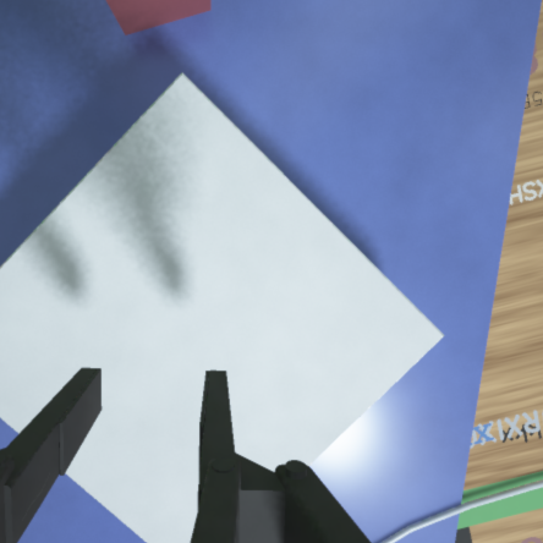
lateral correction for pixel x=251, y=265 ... right
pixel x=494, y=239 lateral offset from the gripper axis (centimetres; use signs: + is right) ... 18
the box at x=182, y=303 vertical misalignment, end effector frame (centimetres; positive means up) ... 2
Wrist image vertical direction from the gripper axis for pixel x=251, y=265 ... up
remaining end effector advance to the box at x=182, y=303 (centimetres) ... 5
